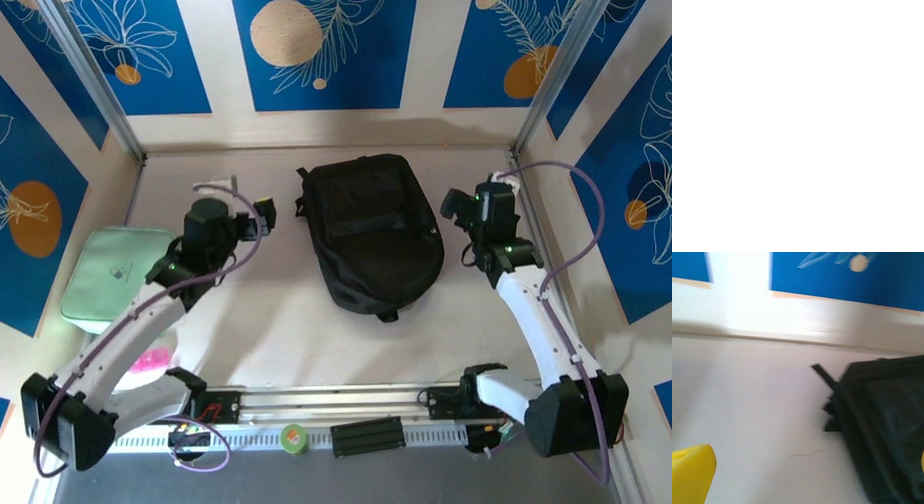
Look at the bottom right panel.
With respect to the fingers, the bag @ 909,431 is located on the right.
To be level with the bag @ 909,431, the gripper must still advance 0.180 metres.
